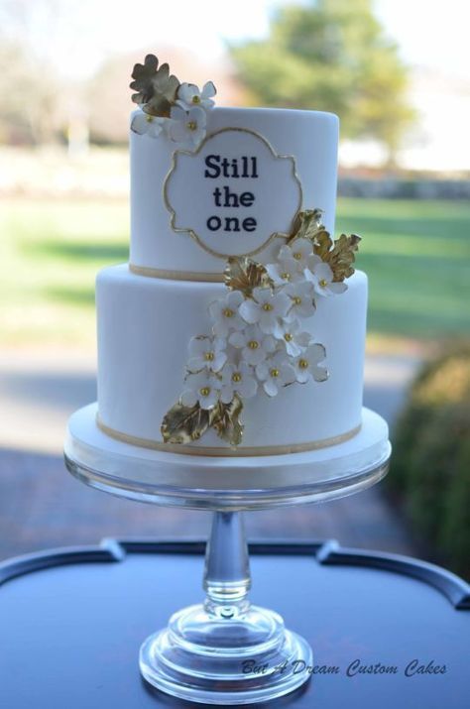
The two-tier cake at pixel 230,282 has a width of 206 millimeters.
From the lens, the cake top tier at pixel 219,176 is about 1107 millimeters away.
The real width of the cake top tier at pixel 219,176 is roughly 156 millimeters.
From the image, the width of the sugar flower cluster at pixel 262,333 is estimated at 97 millimeters.
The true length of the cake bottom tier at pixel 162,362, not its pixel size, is 209 millimeters.
